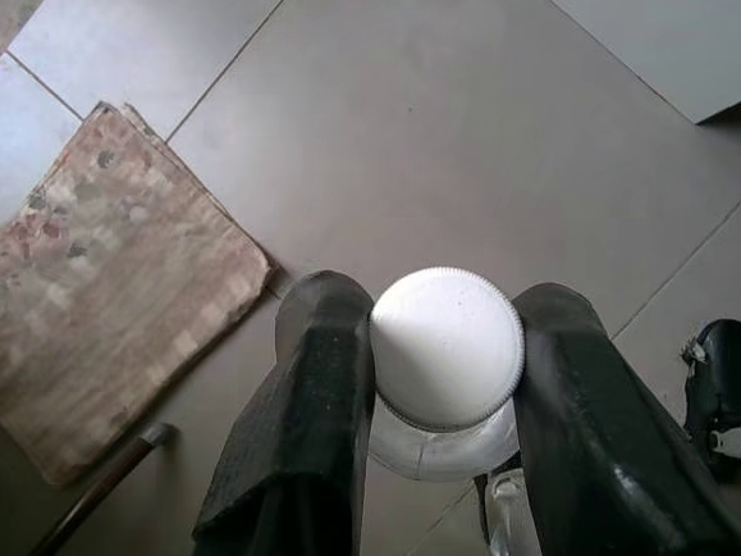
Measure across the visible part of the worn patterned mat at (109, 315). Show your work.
Actual size ~ 29.7 cm
Endpoints: (14, 218), (171, 378)
Apparent size = sqrt((171 - 14)**2 + (378 - 218)**2) = 224 px
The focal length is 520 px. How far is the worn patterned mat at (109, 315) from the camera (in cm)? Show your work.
Depth = focal length * actual size / apparent size = 520 * 29.7 / 224 = 68.9 cm
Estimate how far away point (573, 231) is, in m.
0.638
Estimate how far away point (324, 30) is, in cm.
64.8
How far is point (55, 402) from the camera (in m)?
0.684
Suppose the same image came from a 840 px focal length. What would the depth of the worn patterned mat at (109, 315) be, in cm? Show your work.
Depth = focal length * actual size / apparent size = 840 * 29.7 / 224 = 111.4 cm
